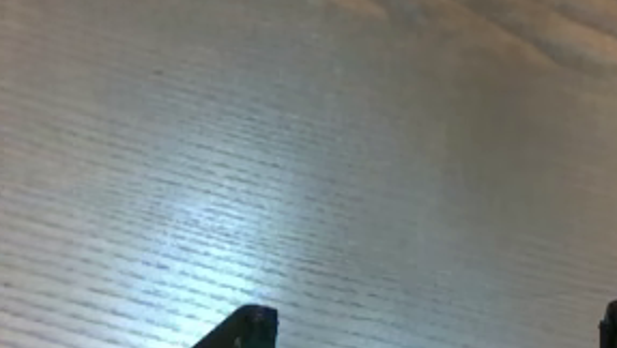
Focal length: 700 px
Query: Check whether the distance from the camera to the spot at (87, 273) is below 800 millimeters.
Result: Yes
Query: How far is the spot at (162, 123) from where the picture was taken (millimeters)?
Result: Approx. 303 millimeters
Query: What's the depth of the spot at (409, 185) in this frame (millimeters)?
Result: Approx. 307 millimeters
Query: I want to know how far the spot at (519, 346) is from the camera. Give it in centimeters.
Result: Approx. 32.6 centimeters
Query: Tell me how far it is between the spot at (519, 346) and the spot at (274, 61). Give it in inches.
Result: Approx. 6.8 inches
